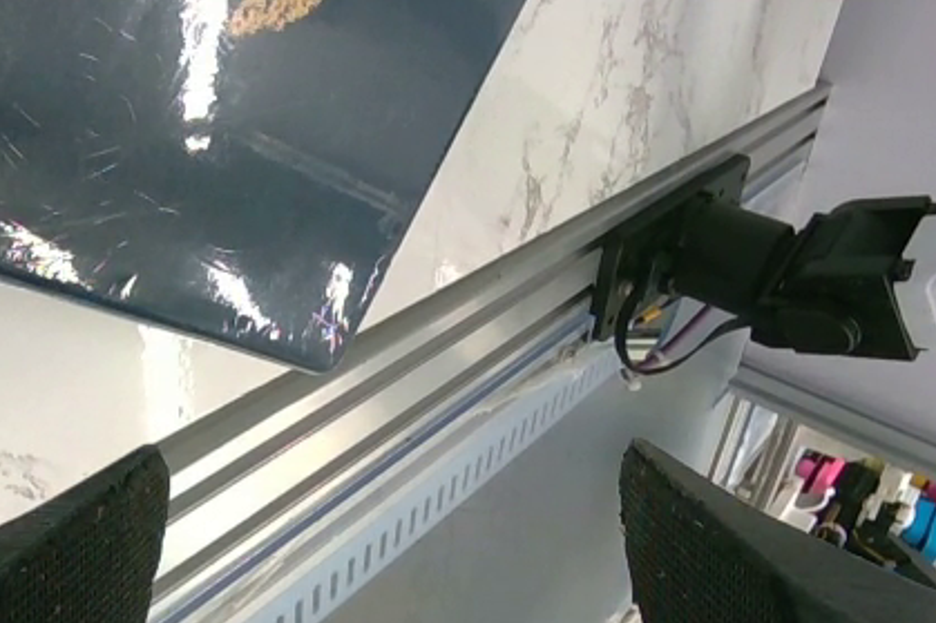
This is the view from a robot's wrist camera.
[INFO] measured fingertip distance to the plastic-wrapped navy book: 9 cm.
